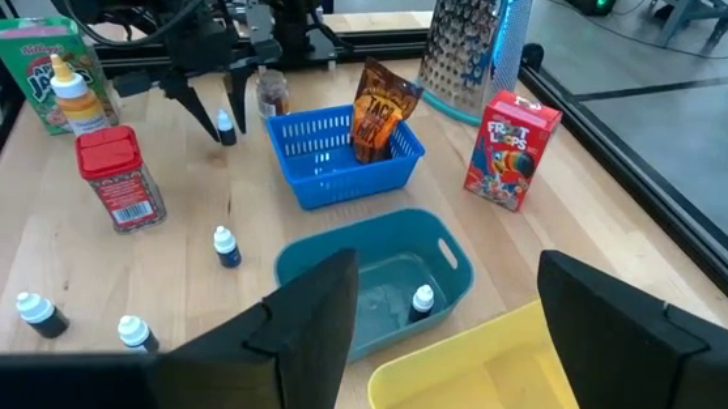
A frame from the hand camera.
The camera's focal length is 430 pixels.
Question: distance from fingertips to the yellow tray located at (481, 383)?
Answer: It measures 28.5 cm.

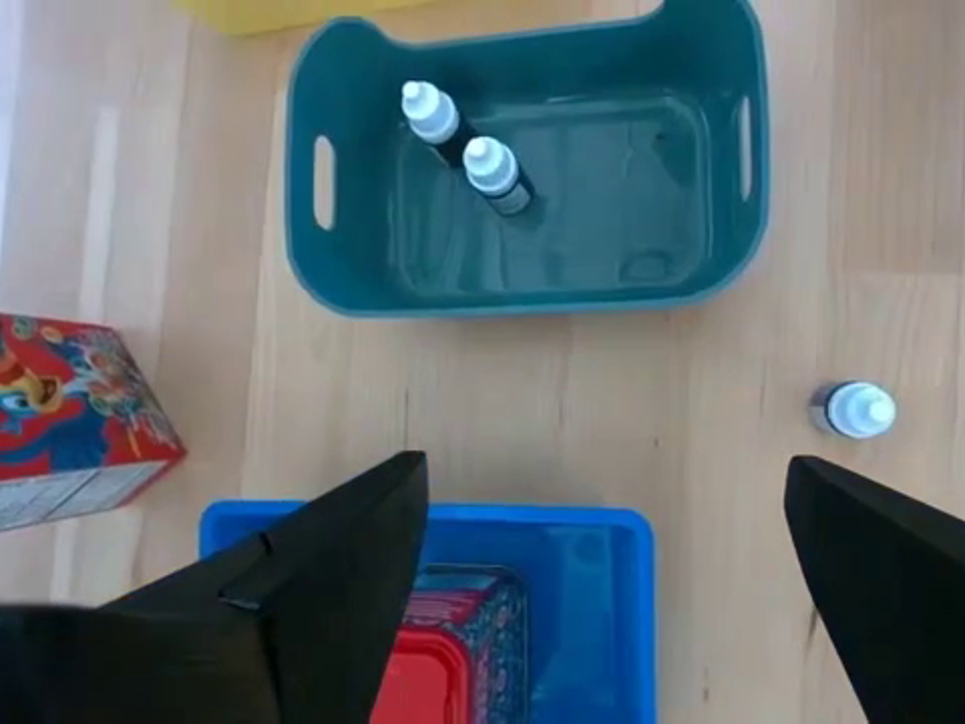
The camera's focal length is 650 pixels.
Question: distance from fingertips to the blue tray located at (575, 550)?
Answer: It measures 15.3 cm.

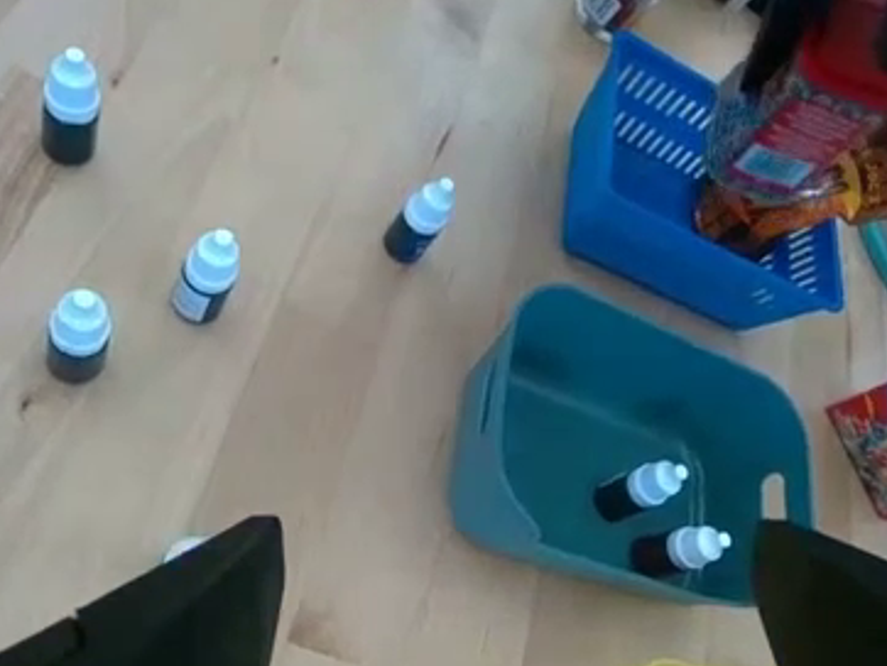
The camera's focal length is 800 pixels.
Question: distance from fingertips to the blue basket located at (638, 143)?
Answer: It measures 40.2 cm.

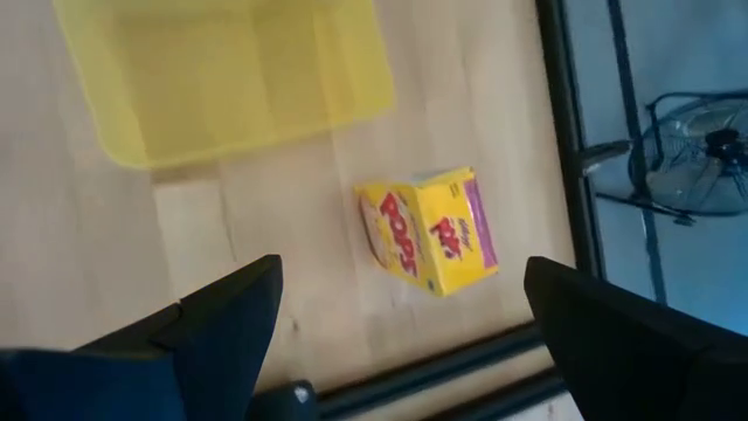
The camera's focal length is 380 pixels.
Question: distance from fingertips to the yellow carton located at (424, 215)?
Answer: It measures 10.9 cm.

